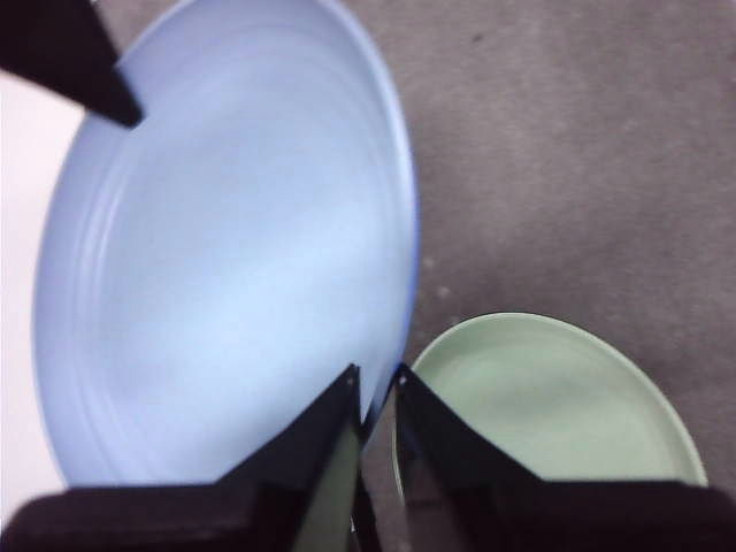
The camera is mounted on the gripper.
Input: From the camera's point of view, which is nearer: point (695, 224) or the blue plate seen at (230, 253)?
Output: blue plate seen at (230, 253)
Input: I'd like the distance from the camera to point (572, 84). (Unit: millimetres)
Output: 315
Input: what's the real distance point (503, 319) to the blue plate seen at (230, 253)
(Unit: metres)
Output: 0.193
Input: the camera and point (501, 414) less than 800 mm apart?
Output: yep
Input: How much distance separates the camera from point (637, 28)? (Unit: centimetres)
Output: 29.0
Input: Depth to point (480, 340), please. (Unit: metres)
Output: 0.342
